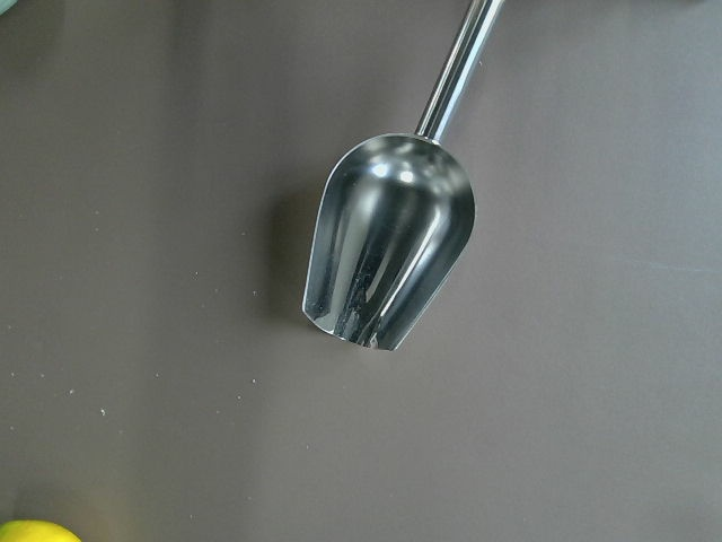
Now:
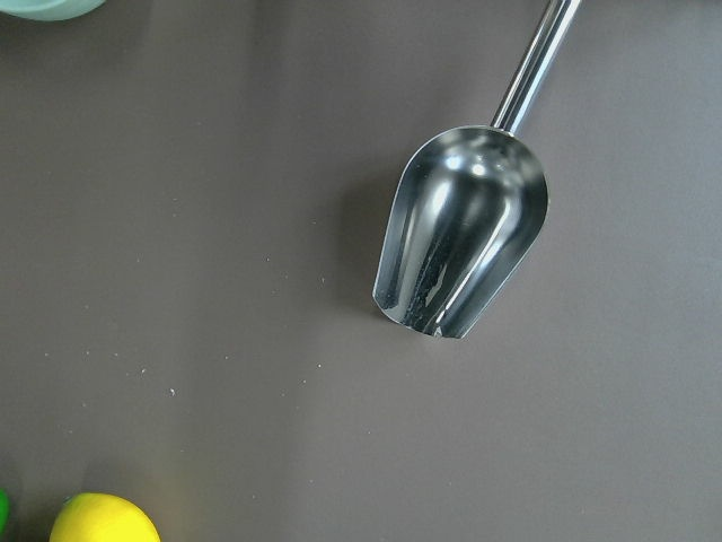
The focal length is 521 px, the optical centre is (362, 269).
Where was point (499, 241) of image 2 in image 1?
[429, 249]
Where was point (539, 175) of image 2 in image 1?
[466, 184]
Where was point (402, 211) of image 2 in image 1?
[329, 221]
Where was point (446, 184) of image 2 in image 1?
[374, 192]
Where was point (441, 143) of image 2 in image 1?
[366, 151]
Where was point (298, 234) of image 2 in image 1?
[227, 246]
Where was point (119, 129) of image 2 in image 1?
[35, 141]
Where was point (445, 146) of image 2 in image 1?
[370, 153]
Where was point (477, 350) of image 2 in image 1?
[414, 359]
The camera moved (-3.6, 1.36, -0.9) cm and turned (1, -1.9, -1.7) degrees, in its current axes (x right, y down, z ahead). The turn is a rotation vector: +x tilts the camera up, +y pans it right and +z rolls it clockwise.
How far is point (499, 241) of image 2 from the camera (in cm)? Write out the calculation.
In image 1: (429, 249)
Lens distortion: small
With the camera's turn undone = (429, 249) rotated by (-1, 1.9, 1.7) degrees = (447, 260)
Disparity in x = 447 − 499 = -52 px
Pixels from centre = 447 − 362 = 85 px
Depth = (focal length × move right − pixels from centre × move ahead) ÷ disparity = (521 × (-3.6) − 85 × (-0.9)) ÷ (-52) = (-1875.6 − (-76.5)) ÷ (-52) = -1799.1 ÷ (-52) = 34.6 cm
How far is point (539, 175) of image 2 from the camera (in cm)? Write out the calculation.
In image 1: (466, 184)
Lens distortion: small
With the camera's turn undone = (466, 184) rotated by (-1, 1.9, 1.7) degrees = (486, 196)
Disparity in x = 486 − 539 = -53 px
Pixels from centre = 486 − 362 = 124 px
Depth = (focal length × move right − pixels from centre × move ahead) ÷ disparity = (521 × (-3.6) − 124 × (-0.9)) ÷ (-53) = (-1875.6 − (-111.6)) ÷ (-53) = -1764 ÷ (-53) = 33.3 cm
